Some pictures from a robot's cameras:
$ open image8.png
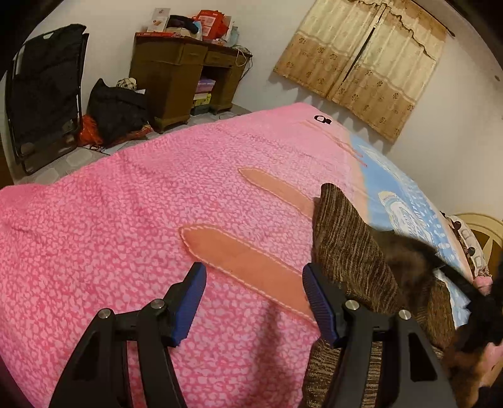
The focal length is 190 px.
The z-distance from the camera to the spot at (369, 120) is 58.8 inches.
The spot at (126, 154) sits 6.8 inches from the camera.
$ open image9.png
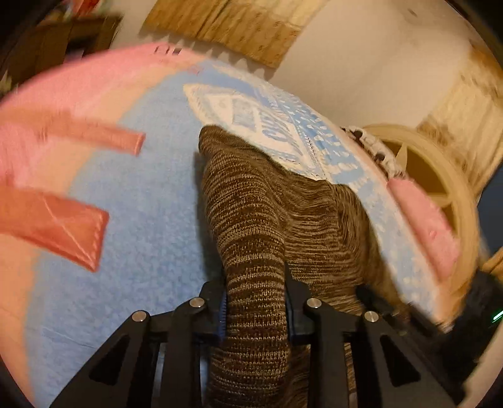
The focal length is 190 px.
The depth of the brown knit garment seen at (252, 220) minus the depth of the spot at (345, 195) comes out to -5.1 inches.
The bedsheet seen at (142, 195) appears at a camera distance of 5.3 inches.
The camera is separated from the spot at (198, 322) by 2.6 inches.
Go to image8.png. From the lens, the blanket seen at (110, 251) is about 4.0 inches away.
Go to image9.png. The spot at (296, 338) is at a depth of 2.5 inches.
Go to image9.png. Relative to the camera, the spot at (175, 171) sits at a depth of 6.8 inches.
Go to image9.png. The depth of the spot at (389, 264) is 11.6 inches.
